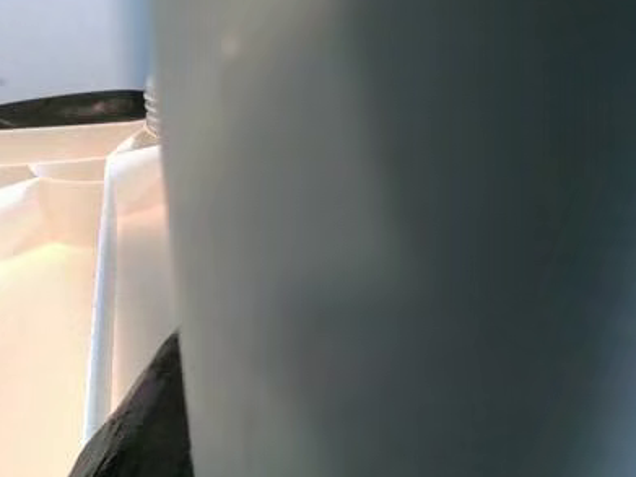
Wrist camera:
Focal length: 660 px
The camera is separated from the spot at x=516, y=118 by 4.5 cm.
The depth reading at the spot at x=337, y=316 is 4.8 cm.
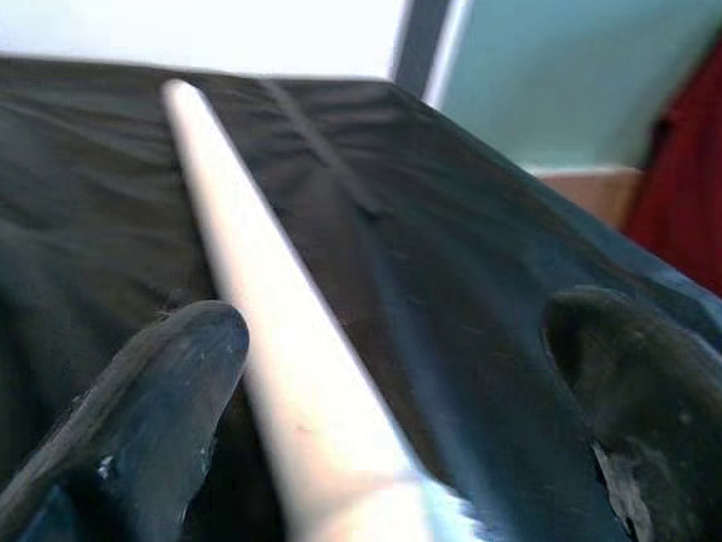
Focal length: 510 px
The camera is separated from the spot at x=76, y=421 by 6.2 cm.
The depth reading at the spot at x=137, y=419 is 6.2 cm.
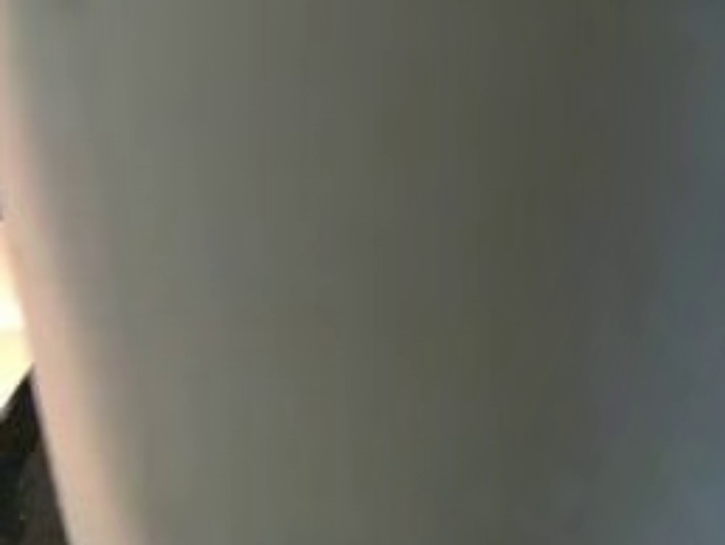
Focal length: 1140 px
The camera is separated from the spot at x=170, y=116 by 4.9 cm.
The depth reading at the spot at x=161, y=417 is 6.1 cm.
